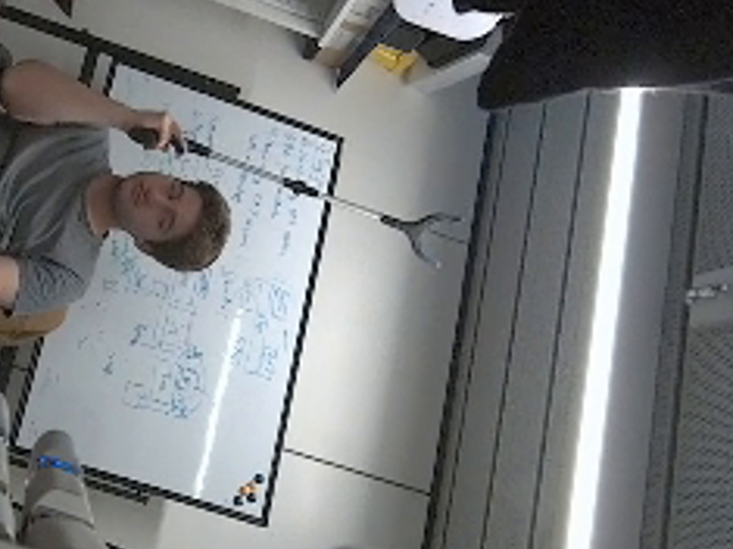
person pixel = (51,194)
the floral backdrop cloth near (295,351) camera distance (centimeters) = not found
